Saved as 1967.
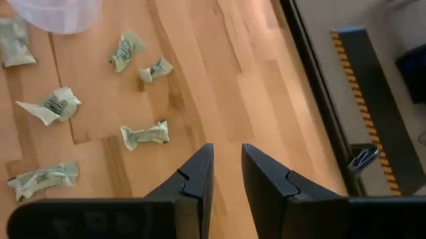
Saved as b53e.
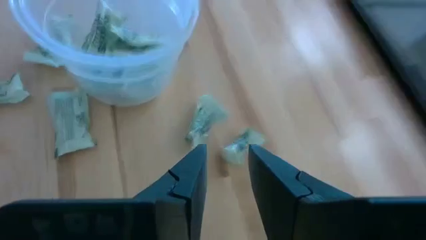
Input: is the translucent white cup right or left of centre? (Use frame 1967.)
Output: left
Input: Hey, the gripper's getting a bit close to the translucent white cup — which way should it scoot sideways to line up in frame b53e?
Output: left
